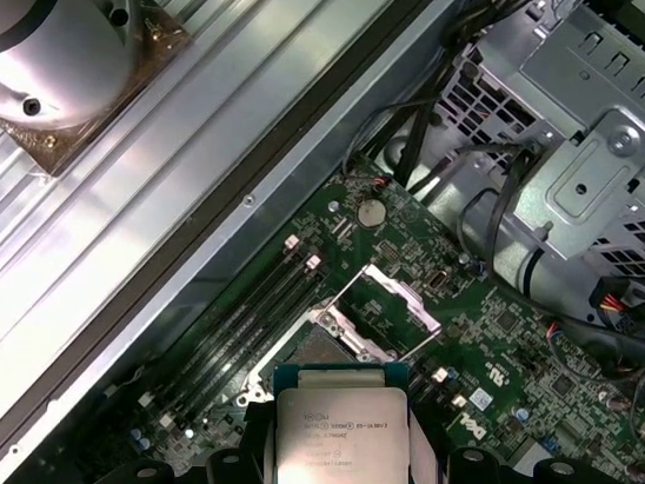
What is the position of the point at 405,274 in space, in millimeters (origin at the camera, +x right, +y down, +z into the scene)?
(59, 24, 336)

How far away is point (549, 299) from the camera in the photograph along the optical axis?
0.346m

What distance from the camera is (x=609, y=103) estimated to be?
26.1 cm

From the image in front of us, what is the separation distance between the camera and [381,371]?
0.530ft

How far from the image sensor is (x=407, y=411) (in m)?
0.150

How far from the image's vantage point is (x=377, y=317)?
334mm

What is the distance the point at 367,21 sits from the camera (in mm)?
360

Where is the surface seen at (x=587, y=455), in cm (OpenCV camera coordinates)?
(18.4, 14.8, 32.4)

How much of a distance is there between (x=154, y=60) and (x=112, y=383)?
0.773 feet

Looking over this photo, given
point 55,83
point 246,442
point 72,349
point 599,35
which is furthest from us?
point 55,83

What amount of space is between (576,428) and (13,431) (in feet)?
1.108

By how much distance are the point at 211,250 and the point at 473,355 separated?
0.728 feet

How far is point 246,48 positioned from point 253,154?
0.206 m

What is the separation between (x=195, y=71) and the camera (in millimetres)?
361

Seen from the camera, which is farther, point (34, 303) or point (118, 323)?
point (34, 303)

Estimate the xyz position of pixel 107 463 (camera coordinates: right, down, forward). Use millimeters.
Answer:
(-151, 155, 322)

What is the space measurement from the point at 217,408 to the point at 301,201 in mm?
158

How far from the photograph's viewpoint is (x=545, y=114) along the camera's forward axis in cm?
26.3

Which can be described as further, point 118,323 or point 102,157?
point 102,157

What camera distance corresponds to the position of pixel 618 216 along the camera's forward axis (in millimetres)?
284

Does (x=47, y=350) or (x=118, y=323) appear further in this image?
(x=47, y=350)

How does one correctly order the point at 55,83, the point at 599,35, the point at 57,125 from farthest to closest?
1. the point at 57,125
2. the point at 55,83
3. the point at 599,35

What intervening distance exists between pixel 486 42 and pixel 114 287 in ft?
1.004
